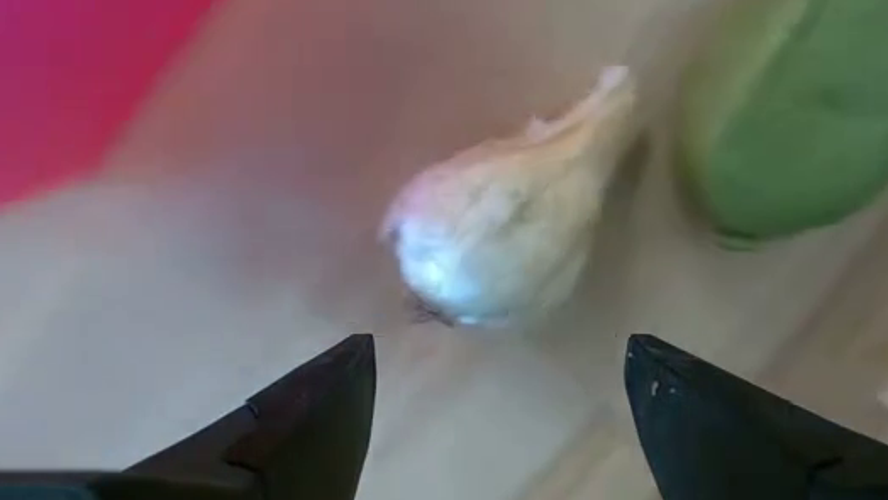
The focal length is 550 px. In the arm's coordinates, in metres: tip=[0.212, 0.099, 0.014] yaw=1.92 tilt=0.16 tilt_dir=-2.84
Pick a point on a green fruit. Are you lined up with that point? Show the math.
Green fruit: at (817, 75)
Going straight down, the gripper lands at: (497, 321)
Gap right in the picture: about 0.051 m
Gap up in the picture: about 0.054 m
Picture right, in the arm's axes = (cos(yaw), sin(yaw)) = (cos(1.92), sin(1.92)) = (-0.342, 0.940)
Picture up, in the arm's axes = (-sin(yaw), cos(yaw)) = (-0.940, -0.342)
Move = gap right * picture right + gap up * picture up = 0.051 * (-0.342, 0.940) + 0.054 * (-0.940, -0.342) = (-0.068, 0.029) m
New position = tip + move = (0.212, 0.099) + (-0.068, 0.029) = (0.144, 0.128) m
Length of the move = sqrt((-0.068)^2 + 0.029^2) = 0.074 m
Lined up (within 0.02 m)? 0.074 >= 0.02, so no
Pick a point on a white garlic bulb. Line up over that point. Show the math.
White garlic bulb: at (490, 222)
Going straight down, the gripper lands at: (497, 321)
Gap right in the picture: about -0.003 m
Gap up in the picture: about 0.029 m
Picture right, in the arm's axes = (cos(yaw), sin(yaw)) = (cos(1.92), sin(1.92)) = (-0.342, 0.940)
Picture up, in the arm's axes = (-sin(yaw), cos(yaw)) = (-0.940, -0.342)
Move = gap right * picture right + gap up * picture up = -0.003 * (-0.342, 0.940) + 0.029 * (-0.940, -0.342) = (-0.026, -0.013) m
New position = tip + move = (0.212, 0.099) + (-0.026, -0.013) = (0.186, 0.086) m
Length of the move = sqrt((-0.026)^2 + (-0.013)^2) = 0.029 m
Lined up before the move (within 0.02 m)? 0.029 >= 0.02, so no
